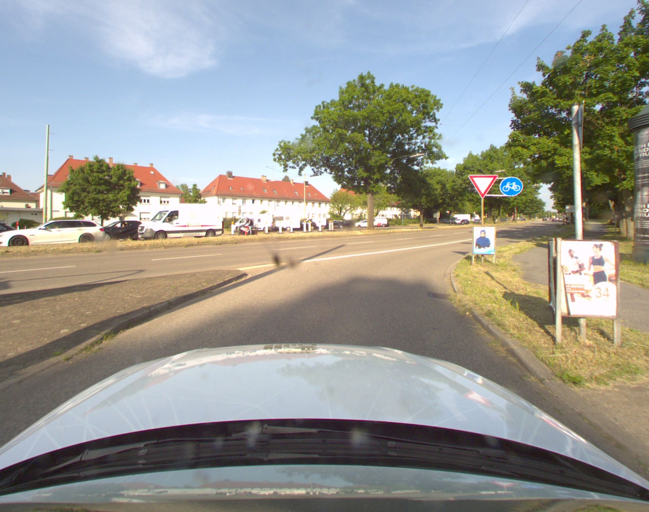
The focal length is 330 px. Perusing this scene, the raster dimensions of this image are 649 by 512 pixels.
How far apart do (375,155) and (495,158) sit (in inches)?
1637

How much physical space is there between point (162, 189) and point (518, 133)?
5298cm

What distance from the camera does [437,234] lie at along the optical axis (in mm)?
33331

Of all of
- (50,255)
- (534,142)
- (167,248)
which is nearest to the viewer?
(50,255)

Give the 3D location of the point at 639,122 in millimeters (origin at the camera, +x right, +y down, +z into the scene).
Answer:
(9059, -3879, 10332)

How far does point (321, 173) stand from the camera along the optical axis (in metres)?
32.9

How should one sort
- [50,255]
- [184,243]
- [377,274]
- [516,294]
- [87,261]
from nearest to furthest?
[516,294] → [377,274] → [87,261] → [50,255] → [184,243]

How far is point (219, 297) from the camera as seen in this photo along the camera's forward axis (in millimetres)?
6425

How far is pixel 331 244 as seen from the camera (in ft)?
64.0

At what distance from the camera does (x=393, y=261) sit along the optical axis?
1303 cm

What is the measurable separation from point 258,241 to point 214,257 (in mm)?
6877

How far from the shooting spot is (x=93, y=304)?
5.15 meters

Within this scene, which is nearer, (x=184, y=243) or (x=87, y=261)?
(x=87, y=261)

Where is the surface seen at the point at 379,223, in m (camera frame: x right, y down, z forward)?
(11.67, -7.23, 73.65)

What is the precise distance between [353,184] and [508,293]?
24.7 meters

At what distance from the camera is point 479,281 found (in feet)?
28.1

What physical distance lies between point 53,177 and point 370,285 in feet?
181

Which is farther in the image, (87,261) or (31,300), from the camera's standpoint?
(87,261)

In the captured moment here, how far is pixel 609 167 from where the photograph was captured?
16.6 metres

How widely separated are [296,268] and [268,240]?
10810 mm

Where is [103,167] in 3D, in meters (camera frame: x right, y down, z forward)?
(-26.70, -10.42, 35.77)

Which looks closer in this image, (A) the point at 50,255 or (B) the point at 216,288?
(B) the point at 216,288

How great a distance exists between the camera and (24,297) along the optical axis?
18.3ft
